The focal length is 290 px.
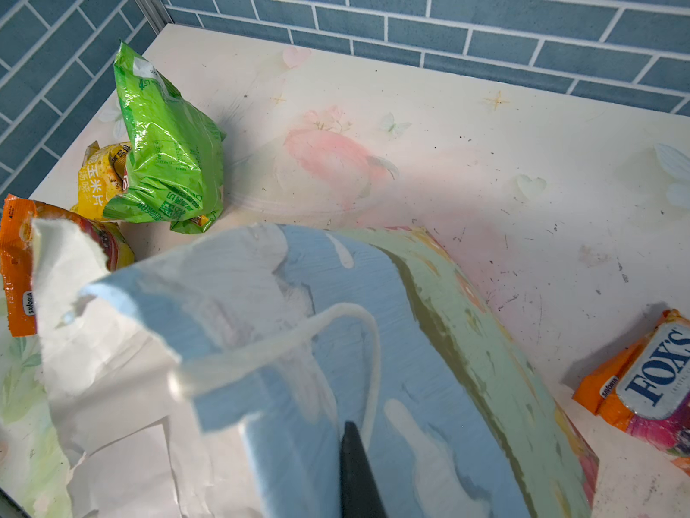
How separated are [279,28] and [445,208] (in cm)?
44.3

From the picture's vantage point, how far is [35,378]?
0.359 m

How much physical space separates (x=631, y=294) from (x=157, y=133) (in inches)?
21.37

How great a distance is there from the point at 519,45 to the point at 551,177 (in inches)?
7.03

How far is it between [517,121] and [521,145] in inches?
1.49

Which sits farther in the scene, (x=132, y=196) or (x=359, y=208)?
(x=359, y=208)

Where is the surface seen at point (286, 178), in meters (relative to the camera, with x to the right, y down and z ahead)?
(-0.085, -0.108, 0.423)

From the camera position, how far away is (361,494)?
2.40 inches

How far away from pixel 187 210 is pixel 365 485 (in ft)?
1.186

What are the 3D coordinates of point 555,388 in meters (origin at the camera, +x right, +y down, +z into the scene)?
(0.210, 0.121, 0.297)

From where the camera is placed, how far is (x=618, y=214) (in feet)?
1.164

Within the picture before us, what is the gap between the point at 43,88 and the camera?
19.17 inches

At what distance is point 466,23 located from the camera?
0.418 metres

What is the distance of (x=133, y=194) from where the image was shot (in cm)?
31.5

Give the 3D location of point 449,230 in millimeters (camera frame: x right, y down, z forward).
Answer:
(128, -32, 368)

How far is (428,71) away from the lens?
468mm

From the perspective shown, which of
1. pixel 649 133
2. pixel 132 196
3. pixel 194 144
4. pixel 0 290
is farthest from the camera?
pixel 0 290

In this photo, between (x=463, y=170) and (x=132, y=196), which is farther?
(x=463, y=170)

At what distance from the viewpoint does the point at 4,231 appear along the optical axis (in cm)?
27.8

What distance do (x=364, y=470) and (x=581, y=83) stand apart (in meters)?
0.549

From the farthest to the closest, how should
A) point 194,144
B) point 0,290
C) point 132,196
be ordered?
point 0,290, point 194,144, point 132,196

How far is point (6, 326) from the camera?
0.392 m

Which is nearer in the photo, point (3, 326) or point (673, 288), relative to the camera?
point (673, 288)
